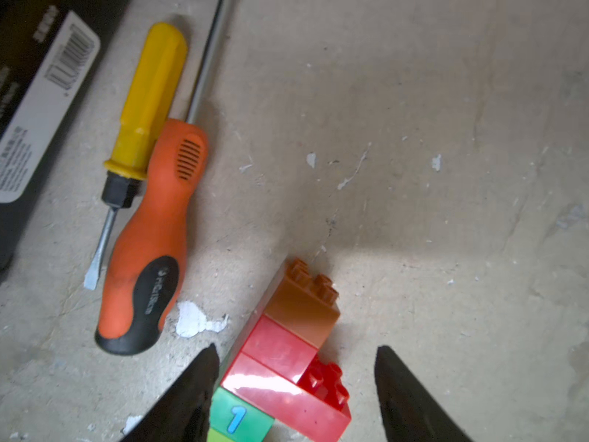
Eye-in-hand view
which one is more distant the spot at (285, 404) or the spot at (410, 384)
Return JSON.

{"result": "spot at (285, 404)"}

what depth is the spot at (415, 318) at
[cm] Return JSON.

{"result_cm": 15.0}

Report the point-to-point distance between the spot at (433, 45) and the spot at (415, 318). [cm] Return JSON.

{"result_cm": 14.5}

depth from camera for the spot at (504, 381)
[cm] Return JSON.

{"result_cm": 15.6}

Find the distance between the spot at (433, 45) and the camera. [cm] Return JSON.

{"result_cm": 13.6}

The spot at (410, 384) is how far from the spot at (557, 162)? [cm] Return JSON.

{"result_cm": 15.8}

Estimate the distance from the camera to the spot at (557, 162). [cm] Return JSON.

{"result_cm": 14.4}

